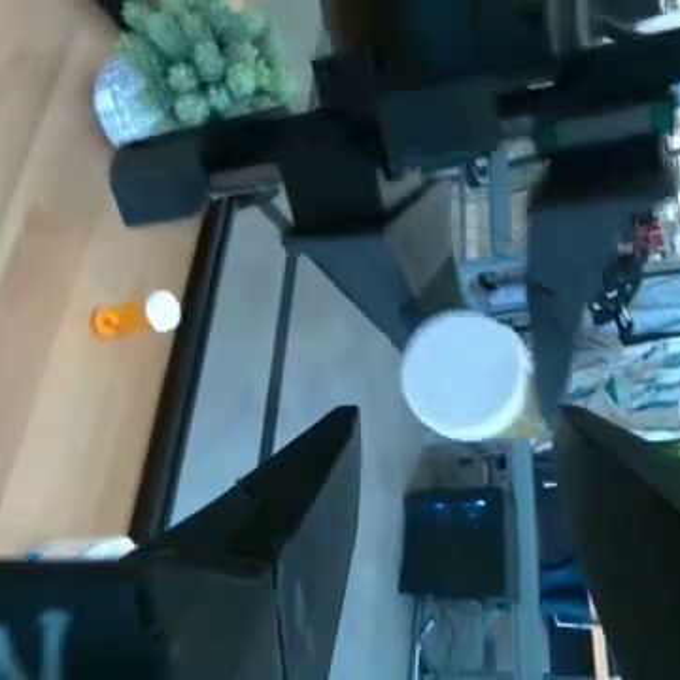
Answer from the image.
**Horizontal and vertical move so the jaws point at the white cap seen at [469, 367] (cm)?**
right 0.8 centimeters and up 0.2 centimeters

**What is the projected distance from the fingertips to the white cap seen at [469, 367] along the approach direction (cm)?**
2.9 centimeters

